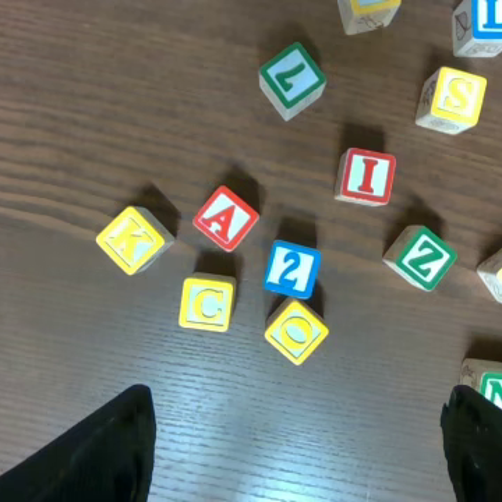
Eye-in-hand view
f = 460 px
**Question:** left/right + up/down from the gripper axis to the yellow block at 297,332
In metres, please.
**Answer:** The alignment correction needed for the yellow block at 297,332 in the gripper frame is 0.002 m to the right and 0.093 m down.

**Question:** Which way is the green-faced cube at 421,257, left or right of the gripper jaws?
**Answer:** Right, as far as I can tell.

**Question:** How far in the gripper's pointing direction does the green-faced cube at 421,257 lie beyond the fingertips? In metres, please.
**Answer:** About 0.177 m.

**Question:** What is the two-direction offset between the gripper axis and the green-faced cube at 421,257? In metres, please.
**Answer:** Go 0.077 m to the right and 0.053 m down.

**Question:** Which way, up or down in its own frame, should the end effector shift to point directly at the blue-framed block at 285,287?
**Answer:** Move down.

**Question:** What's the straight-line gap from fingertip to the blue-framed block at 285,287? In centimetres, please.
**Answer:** approx 17.8 cm

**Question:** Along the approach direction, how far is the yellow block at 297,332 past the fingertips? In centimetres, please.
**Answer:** That'd be 15.5 cm.

